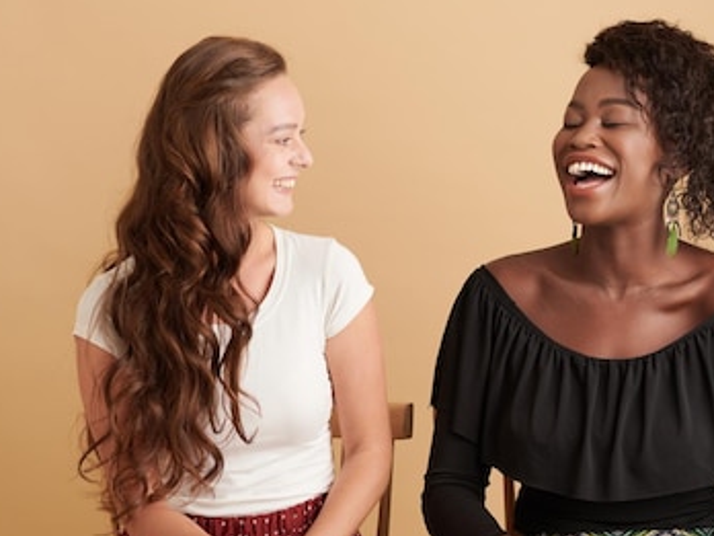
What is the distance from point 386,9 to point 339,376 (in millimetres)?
979

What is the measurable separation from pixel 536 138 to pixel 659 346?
87 centimetres

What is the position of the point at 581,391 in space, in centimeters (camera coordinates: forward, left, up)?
(239, -33, -18)

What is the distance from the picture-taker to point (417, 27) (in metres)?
3.11

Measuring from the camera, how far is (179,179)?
2.29 meters

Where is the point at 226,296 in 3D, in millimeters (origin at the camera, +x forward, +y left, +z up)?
(2297, 183, -40)

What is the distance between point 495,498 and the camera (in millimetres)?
3280

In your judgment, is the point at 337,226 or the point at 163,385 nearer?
the point at 163,385

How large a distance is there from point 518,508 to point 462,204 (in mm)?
808

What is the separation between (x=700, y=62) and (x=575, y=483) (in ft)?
2.07

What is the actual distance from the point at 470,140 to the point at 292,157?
2.93 ft

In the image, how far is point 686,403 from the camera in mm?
2351

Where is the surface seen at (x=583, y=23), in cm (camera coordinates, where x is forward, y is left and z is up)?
(311, -43, 46)

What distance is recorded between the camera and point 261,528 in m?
2.30

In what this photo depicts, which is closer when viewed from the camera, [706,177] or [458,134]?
[706,177]

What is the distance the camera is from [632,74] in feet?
7.70

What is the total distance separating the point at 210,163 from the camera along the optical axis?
7.45ft

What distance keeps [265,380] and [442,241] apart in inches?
37.6

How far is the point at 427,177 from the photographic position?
3152mm

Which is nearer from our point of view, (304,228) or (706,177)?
(706,177)

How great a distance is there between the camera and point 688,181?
2.38 m
